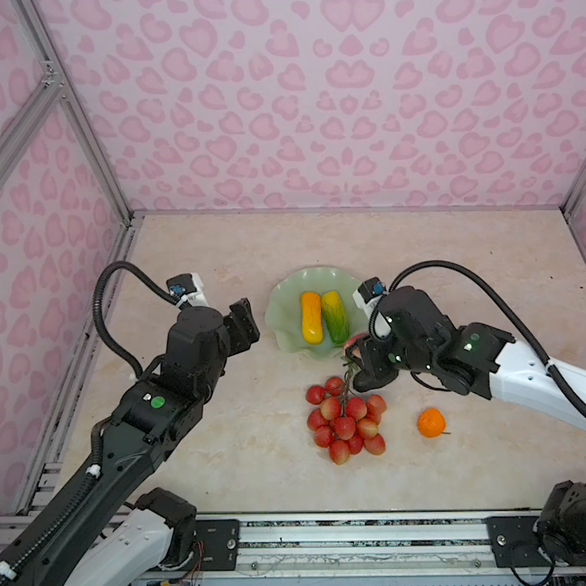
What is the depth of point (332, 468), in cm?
81.6
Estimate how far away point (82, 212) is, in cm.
108.8
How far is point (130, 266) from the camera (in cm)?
59.0
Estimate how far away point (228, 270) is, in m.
1.116
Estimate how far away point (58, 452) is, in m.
0.870
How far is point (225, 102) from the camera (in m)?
1.034
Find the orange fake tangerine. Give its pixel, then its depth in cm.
(431, 423), 83.8 cm
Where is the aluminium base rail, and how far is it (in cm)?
(330, 555), 73.9 cm
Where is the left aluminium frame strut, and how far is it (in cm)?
(48, 88), 90.9 cm
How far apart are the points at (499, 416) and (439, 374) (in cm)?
39.7
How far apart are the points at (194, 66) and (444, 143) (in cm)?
59.2
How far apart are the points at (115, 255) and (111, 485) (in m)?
0.827
